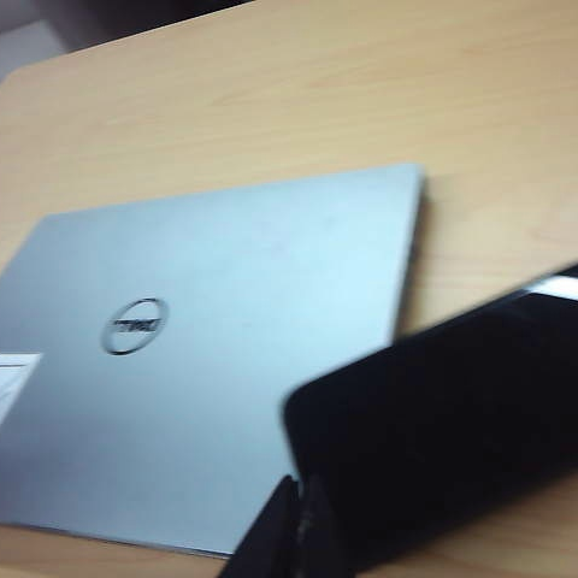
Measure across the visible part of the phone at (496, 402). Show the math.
True span: about 7.6 cm
Endpoints: (456, 317), (535, 484)
Apparent span = sqrt((535 - 456)^2 + (484 - 317)^2) = 185 px
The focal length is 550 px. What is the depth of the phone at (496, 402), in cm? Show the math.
Depth = focal length * true span / apparent span = 550 * 7.6 / 185 = 22.6 cm
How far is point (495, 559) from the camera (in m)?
0.205
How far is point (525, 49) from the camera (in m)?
0.408
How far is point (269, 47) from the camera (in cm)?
56.9
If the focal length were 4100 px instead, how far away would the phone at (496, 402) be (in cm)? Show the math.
Depth = focal length * true span / apparent span = 4100 * 7.6 / 185 = 168.4 cm
